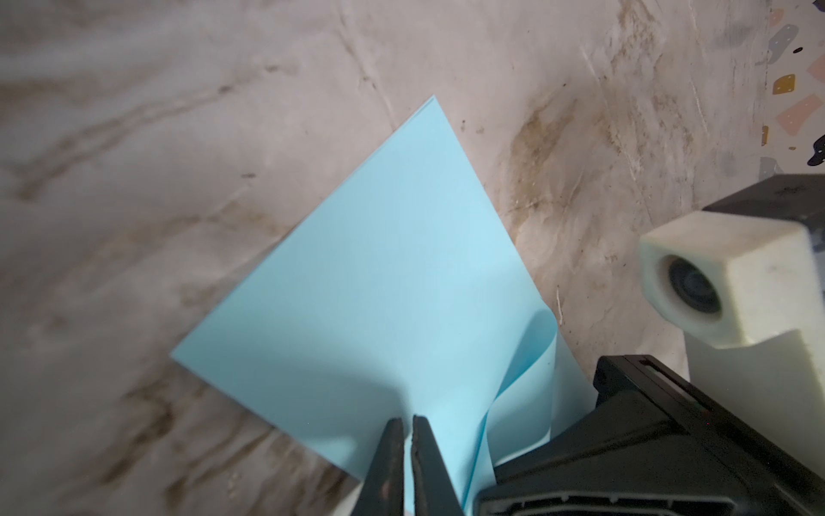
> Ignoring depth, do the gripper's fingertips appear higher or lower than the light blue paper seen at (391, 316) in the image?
The gripper's fingertips are lower in the image.
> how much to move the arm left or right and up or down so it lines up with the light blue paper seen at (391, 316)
0.4 cm left and 3.4 cm up in the tool frame.
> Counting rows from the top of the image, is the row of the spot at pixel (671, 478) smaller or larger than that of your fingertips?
The row number is larger for the spot at pixel (671, 478).
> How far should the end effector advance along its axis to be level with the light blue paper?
Roughly 1.6 cm.
